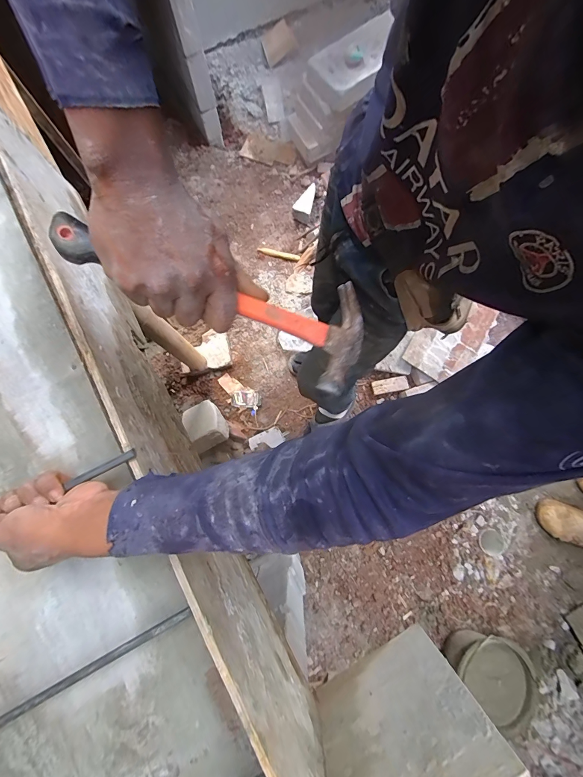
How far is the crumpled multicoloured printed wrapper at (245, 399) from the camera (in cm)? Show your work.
Endpoints: (231, 399), (260, 399)
True size: about 12.0 cm
Apparent size = 260 - 231 = 29 px
Focal length: about 320 px
Distance from the camera = focal length * true size / apparent size = 320 * 12.0 / 29 = 132.4 cm
